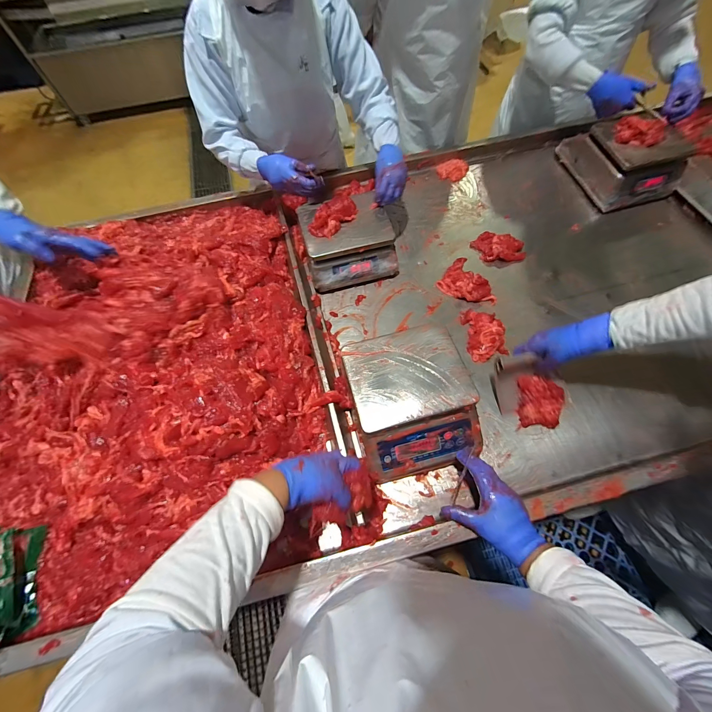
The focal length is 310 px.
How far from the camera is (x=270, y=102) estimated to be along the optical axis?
2.537 feet

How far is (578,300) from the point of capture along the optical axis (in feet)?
2.550

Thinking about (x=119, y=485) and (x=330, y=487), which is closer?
(x=330, y=487)

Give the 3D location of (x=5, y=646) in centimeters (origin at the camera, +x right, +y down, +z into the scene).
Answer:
(-58.3, 48.4, 51.3)

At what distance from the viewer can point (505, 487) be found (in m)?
0.518

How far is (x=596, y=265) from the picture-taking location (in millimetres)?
820

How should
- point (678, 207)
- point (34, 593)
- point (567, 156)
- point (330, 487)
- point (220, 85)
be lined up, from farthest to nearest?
point (567, 156) → point (678, 207) → point (220, 85) → point (34, 593) → point (330, 487)

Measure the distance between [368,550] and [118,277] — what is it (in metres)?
0.710

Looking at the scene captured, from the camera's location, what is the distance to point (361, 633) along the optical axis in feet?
0.805

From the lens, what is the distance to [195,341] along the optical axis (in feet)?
2.065

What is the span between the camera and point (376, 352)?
61.4 centimetres

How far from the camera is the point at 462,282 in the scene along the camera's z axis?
0.800 m

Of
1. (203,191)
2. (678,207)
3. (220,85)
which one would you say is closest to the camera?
(220,85)

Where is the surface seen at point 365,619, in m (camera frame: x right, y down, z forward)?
(0.008, 0.222, 0.258)

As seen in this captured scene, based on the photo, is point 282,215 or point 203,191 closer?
point 282,215

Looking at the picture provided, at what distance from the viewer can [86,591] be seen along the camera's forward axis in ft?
1.756

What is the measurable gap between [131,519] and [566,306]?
1047mm

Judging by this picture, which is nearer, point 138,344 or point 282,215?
point 138,344

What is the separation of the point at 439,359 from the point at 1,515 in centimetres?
88.9

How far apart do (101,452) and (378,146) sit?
943 mm

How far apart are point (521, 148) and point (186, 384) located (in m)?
1.206

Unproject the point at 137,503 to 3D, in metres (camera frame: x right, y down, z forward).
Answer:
(-0.394, 0.267, 0.555)

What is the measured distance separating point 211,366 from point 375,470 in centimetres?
37.5
